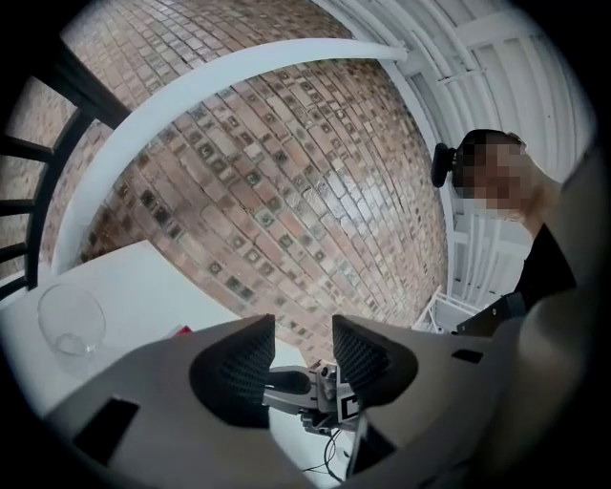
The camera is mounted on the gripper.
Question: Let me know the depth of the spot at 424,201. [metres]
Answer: 0.892 metres

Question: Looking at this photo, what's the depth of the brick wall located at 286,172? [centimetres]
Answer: 49.7 centimetres

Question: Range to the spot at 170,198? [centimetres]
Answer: 36.2 centimetres

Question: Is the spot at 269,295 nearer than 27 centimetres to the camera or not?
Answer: no

